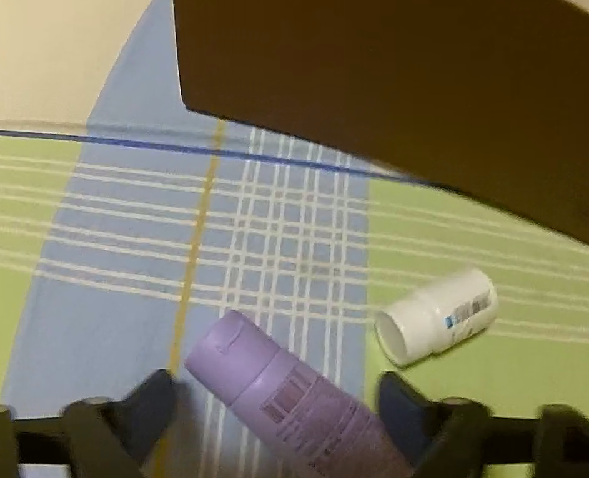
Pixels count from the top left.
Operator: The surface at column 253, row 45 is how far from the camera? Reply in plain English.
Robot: Along the camera's viewing axis, the surface at column 253, row 45 is 17.9 centimeters out.
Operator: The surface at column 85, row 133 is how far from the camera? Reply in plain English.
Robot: Along the camera's viewing axis, the surface at column 85, row 133 is 21.6 centimeters out.
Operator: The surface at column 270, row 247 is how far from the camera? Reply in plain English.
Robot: Along the camera's viewing axis, the surface at column 270, row 247 is 20.2 centimeters out.
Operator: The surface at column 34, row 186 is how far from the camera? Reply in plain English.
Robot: Along the camera's viewing axis, the surface at column 34, row 186 is 20.0 centimeters out.
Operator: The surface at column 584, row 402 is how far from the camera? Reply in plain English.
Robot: Along the camera's viewing axis, the surface at column 584, row 402 is 18.4 centimeters out.
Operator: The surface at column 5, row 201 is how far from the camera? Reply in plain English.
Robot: Along the camera's viewing axis, the surface at column 5, row 201 is 19.4 centimeters out.
